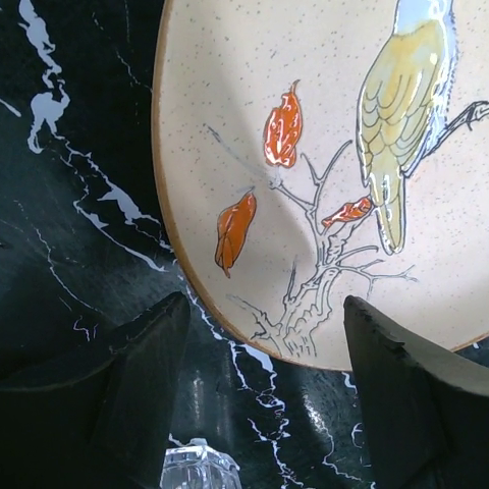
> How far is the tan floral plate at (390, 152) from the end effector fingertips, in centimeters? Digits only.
7.1
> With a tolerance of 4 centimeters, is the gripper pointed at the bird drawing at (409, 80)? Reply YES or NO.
NO.
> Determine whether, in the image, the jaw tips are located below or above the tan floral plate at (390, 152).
Below.
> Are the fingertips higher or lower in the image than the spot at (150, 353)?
Higher.
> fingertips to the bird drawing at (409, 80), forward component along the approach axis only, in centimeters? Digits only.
5.0
